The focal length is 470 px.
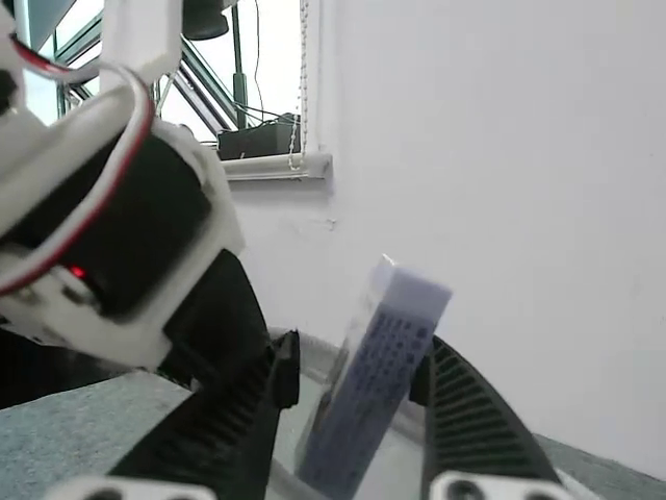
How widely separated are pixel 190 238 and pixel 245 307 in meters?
0.028

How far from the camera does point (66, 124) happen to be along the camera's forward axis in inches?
3.44

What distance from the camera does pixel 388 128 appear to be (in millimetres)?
522

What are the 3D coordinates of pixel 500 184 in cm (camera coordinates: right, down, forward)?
(14.5, -6.1, 43.4)

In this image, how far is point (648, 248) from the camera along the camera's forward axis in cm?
35.2

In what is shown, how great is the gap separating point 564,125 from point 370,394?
13.89 inches

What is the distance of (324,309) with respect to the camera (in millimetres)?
630

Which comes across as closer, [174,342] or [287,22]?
[174,342]

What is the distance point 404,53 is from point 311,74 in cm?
14.8

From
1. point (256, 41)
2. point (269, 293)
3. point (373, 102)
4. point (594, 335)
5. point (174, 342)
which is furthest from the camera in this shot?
point (256, 41)

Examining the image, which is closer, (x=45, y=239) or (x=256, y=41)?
(x=45, y=239)

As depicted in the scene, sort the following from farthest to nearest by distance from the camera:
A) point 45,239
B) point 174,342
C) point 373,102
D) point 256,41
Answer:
point 256,41 → point 373,102 → point 174,342 → point 45,239

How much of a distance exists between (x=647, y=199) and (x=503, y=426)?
33.3 centimetres

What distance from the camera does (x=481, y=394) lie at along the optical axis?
0.328 feet

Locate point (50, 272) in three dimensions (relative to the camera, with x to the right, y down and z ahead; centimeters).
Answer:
(-4.7, 0.3, 7.5)

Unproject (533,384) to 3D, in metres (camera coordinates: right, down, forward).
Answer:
(0.172, 0.121, 0.425)

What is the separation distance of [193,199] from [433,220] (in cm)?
41.3

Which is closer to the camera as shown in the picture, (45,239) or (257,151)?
(45,239)

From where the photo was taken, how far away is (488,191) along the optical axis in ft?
1.450

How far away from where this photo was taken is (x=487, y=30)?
43.1 cm

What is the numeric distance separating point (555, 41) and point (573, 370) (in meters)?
0.275

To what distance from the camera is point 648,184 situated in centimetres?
34.8

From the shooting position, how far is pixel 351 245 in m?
0.581
